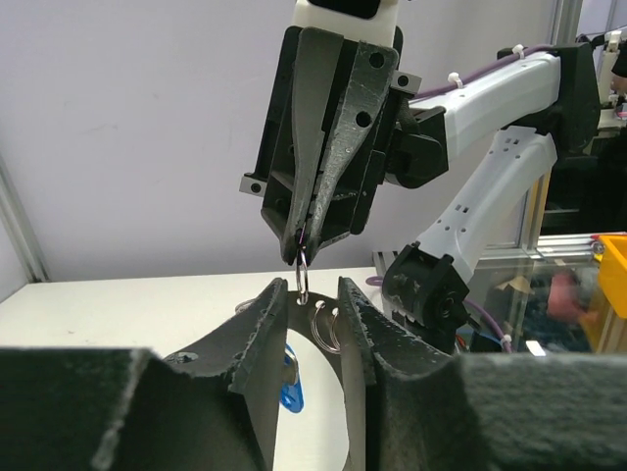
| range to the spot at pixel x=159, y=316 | 62.8 cm |
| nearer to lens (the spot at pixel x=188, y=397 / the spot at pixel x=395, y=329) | the spot at pixel x=188, y=397 |
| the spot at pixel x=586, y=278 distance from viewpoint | 63.6 cm |
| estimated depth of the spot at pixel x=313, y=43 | 19.3 cm |
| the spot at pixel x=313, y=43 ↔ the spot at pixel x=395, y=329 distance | 15.7 cm |
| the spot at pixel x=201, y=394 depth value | 4.6 cm |
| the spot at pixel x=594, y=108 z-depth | 43.0 cm |
